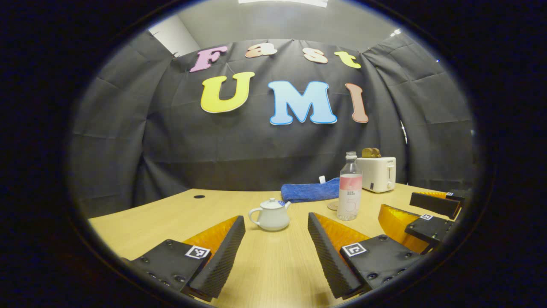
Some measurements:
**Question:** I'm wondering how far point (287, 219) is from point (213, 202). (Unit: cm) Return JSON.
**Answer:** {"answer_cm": 35.5}

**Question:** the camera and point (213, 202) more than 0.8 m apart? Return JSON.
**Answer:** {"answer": false}

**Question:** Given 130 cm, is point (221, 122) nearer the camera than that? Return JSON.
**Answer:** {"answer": true}

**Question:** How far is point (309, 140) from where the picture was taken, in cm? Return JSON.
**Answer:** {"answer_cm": 71.4}

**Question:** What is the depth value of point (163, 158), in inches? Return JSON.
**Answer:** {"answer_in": 26.8}

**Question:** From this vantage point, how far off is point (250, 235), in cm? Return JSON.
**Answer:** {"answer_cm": 28.6}

